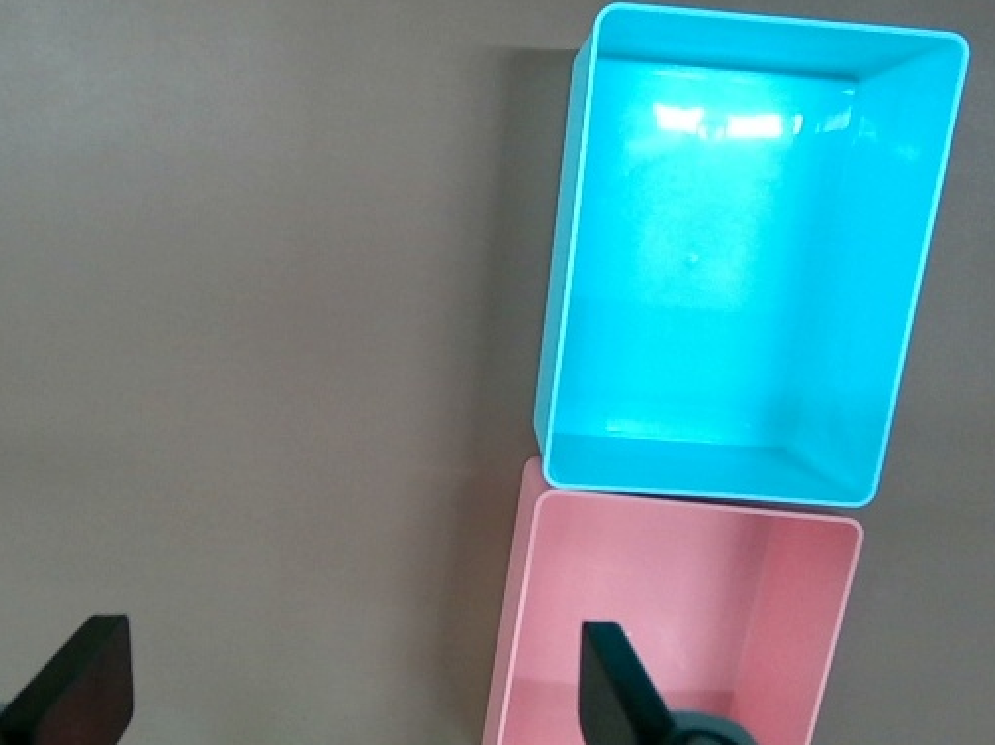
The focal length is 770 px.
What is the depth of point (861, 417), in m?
0.555
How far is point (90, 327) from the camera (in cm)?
60.8
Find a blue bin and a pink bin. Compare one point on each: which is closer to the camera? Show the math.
Blue bin: pixel (752, 166), depth ≈ 59.2 cm
Pink bin: pixel (726, 597), depth ≈ 66.3 cm
Depths: 59.2 < 66.3
Closer to the camera: blue bin
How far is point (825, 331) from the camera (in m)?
0.601
